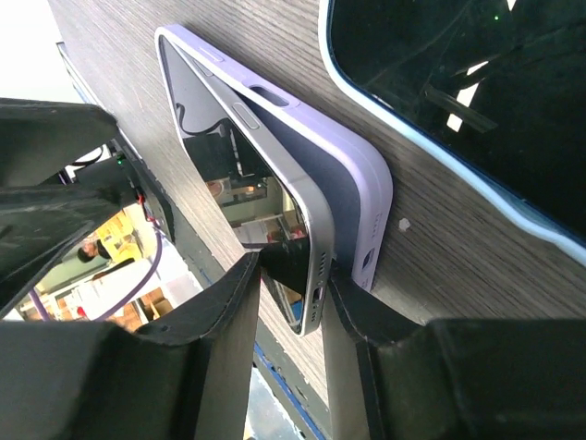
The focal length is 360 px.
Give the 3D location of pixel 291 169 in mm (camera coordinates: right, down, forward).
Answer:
(0, -14, 104)

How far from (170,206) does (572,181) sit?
376mm

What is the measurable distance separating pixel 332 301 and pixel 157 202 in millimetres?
337

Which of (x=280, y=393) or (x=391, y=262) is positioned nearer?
(x=391, y=262)

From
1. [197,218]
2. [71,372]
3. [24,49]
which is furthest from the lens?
[24,49]

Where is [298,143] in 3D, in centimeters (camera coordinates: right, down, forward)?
(0.2, -2.4, 11.3)

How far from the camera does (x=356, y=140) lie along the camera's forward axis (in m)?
0.103

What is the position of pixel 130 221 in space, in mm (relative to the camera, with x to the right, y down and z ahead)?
(-365, 3, 813)

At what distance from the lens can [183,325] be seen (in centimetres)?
7.5

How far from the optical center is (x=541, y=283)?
81 mm

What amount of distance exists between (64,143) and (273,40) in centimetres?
10.2

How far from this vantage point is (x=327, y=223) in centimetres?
9.9

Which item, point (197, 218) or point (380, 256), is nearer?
point (380, 256)

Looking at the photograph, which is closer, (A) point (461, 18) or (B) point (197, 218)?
(A) point (461, 18)

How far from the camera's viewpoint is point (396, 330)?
7.4 centimetres

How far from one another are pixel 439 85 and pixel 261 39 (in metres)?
0.081

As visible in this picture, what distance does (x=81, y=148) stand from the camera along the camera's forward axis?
6.36 inches

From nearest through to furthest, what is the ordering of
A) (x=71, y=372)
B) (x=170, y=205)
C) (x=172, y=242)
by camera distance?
(x=71, y=372), (x=170, y=205), (x=172, y=242)

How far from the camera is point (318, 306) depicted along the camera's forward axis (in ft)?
0.414

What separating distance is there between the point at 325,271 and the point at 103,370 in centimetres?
8.4

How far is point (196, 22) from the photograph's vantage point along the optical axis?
164mm

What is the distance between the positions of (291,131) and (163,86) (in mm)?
165

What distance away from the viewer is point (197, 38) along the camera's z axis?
156mm
